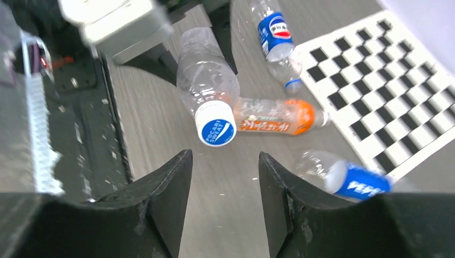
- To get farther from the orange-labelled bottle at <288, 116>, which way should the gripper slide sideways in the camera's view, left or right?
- left
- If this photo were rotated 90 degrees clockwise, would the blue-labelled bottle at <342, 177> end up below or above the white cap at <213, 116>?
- below
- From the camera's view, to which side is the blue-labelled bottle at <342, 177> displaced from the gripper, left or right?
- right
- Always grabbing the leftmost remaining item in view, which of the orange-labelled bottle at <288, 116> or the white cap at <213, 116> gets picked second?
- the orange-labelled bottle
